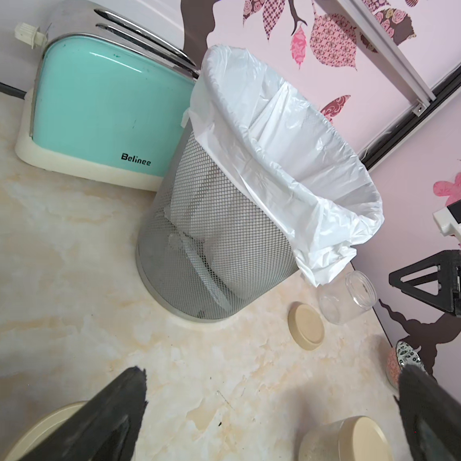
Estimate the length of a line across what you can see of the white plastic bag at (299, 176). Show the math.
True size: about 21.5 cm
Endpoints: (204, 57), (354, 244)
Apparent size = sqrt((354 - 204)^2 + (244 - 57)^2) = 240 px
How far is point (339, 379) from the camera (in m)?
0.536
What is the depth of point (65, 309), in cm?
31.8
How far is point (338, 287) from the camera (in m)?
0.596
